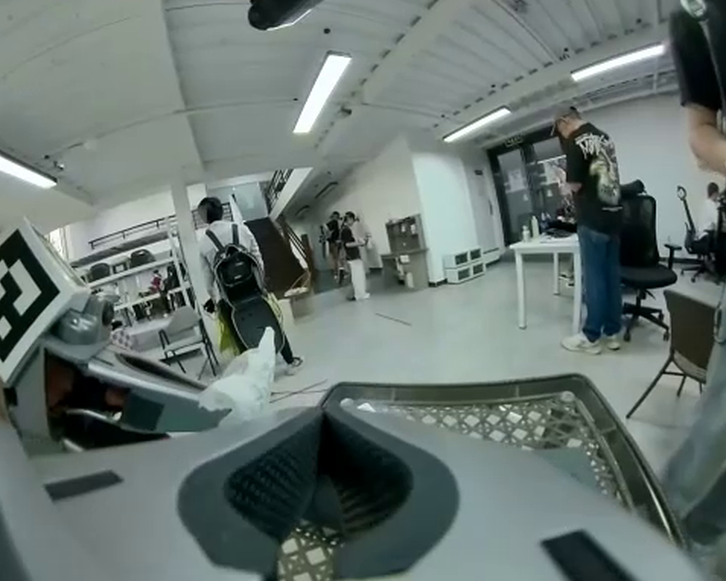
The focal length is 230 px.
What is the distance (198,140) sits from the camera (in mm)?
2251

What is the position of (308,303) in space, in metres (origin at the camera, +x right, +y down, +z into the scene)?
(-0.944, 0.226, 3.902)

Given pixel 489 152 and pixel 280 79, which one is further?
pixel 489 152

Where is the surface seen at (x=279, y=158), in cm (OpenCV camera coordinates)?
(-137.7, -230.1, 348.5)

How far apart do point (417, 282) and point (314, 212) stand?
4.208 m

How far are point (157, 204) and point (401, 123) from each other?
284.87 inches

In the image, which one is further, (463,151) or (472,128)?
(463,151)

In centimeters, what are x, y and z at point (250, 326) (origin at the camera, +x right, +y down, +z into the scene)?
(-83.0, 27.0, 156.2)

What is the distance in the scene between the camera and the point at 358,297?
4.231 metres

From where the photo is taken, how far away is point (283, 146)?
10.742 feet

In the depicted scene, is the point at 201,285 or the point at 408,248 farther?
the point at 408,248

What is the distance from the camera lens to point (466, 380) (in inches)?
59.47

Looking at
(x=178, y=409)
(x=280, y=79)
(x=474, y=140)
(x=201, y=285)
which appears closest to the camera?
(x=178, y=409)

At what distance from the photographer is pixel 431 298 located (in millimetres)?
3488

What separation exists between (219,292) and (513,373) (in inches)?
85.57

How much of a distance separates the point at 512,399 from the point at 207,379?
2.582 m

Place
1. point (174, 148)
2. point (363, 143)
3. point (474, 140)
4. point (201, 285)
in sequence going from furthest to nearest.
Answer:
point (474, 140) > point (363, 143) > point (201, 285) > point (174, 148)

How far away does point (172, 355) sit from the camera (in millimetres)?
2413

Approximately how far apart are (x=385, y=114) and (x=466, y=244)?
2.808m

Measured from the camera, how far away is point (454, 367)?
67.17 inches

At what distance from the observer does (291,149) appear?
11.418 feet

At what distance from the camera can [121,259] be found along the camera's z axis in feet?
7.033

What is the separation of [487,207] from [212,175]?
557.1 centimetres
